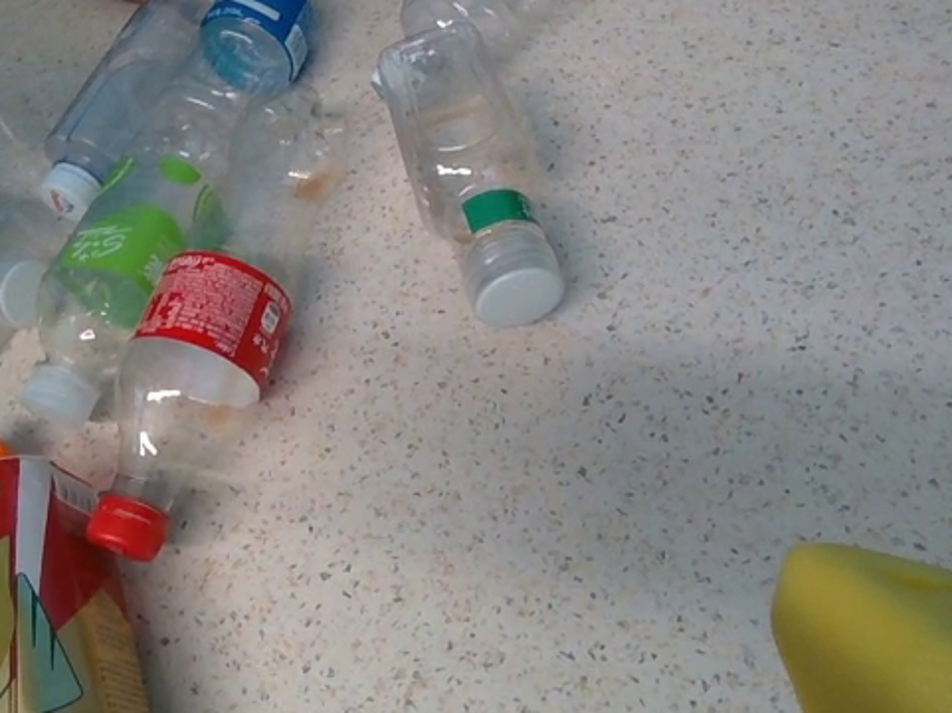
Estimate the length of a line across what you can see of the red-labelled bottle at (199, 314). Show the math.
Real size ≈ 5.9 cm
Edge pixels: (155, 293), (276, 351)
Size in pixels = √((276 - 155)² + (351 - 293)²) = 134 px
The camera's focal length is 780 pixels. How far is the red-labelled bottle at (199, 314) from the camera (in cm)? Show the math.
Depth = focal length × real size / size in pixels = 780 × 5.9 / 134 = 34.3 cm
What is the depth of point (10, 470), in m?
0.30
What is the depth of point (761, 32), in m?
0.42
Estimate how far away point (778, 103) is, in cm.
38.4
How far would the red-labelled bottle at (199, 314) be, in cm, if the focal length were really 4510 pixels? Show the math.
Depth = focal length × real size / size in pixels = 4510 × 5.9 / 134 = 198.6 cm
